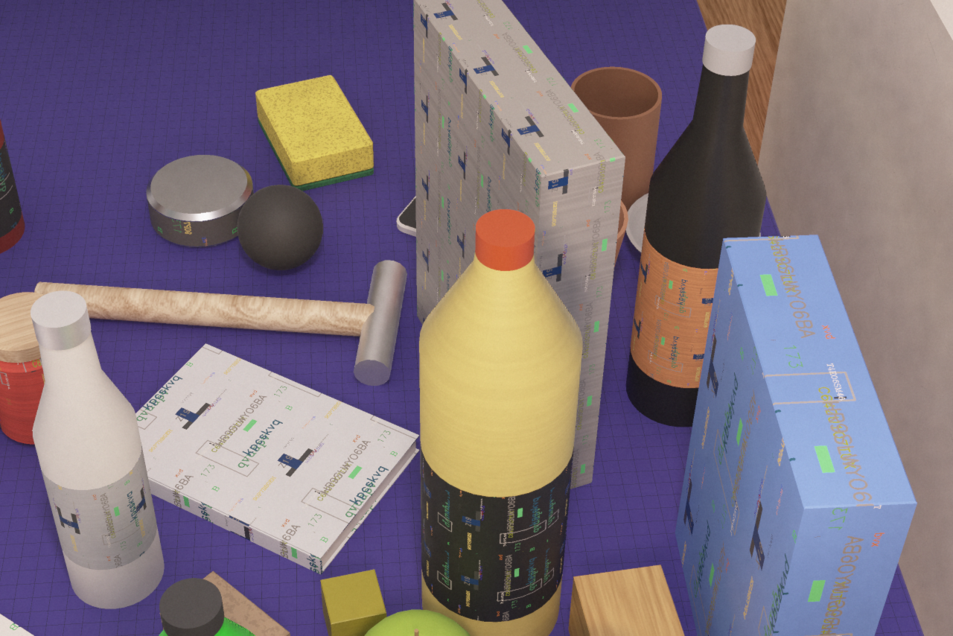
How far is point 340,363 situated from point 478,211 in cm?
22.0

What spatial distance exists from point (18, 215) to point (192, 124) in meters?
0.19

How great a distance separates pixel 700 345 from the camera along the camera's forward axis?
3.461ft

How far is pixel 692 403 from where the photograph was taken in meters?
1.09

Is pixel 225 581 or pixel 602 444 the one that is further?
pixel 602 444

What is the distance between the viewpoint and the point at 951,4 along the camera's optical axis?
48.69 inches

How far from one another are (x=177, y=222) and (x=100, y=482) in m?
0.36

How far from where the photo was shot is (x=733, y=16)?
9.533 ft

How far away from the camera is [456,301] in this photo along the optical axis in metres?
0.81

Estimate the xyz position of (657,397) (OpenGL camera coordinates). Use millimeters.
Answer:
(128, -56, -1098)

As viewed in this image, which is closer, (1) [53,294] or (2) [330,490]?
(1) [53,294]

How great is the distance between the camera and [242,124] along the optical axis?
136.8 centimetres

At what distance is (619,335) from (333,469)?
0.26 meters

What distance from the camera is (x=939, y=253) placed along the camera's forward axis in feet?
4.09

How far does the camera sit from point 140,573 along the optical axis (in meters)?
0.98

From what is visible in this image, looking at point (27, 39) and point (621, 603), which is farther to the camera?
point (27, 39)

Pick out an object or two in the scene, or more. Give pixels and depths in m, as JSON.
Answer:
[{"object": "bottle", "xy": [497, 438], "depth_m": 0.824}, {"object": "box", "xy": [788, 457], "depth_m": 0.745}]

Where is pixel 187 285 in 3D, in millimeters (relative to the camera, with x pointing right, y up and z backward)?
(-225, 25, -1212)
